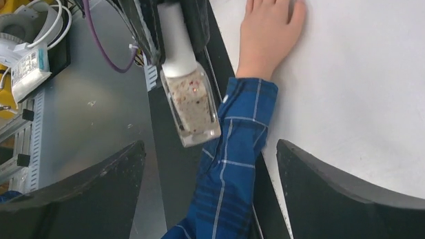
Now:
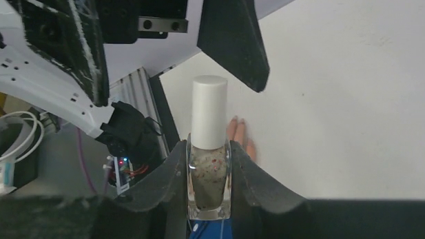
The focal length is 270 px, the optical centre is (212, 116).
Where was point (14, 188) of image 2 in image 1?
[50, 73]
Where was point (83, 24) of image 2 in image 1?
moved
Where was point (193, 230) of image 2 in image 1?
[223, 101]
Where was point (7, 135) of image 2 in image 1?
[39, 24]
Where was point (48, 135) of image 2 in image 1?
[76, 21]
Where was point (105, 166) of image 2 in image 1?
[131, 46]
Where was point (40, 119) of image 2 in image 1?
[68, 6]
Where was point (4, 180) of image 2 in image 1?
[39, 65]
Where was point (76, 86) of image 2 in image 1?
out of view
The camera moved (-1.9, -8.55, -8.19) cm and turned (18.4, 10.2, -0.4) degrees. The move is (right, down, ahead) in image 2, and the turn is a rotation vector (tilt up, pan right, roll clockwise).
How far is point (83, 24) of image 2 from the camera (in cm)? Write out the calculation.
In image 1: it moved, so can't triangulate
Estimated depth ≈ 10.8 cm
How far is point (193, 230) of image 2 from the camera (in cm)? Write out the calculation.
In image 1: (223, 101)
Lens distortion: small
Without the rotation = (223, 101) rotated by (-18.4, -10.2, 0.4) degrees = (174, 190)
Parallax in y = 190 - 230 = -40 px
Pixels from centre = 190 - 116 = 74 px
Depth = (focal length * move down - pixels from centre * move ahead) / parallax = (270 * (-8.55) - 74 * (-8.19)) / (-40) = (-2308.5 - (-606.06)) / (-40) = -1702.44 / (-40) = 42.6 cm
